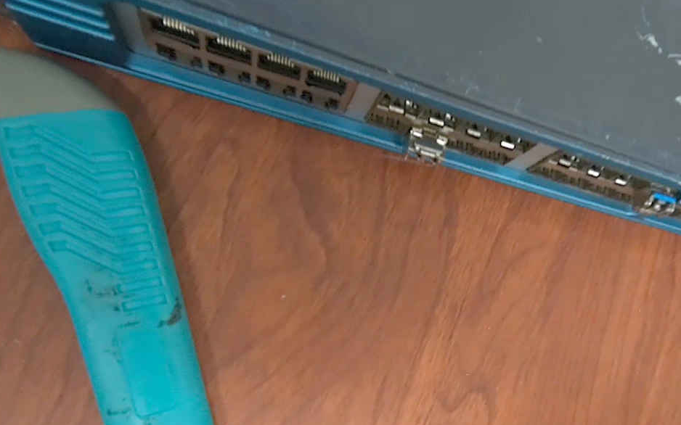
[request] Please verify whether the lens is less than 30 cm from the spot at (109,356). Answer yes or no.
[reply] Yes.
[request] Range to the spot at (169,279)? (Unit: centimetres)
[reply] 16 cm.
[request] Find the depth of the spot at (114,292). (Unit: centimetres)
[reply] 16 cm.
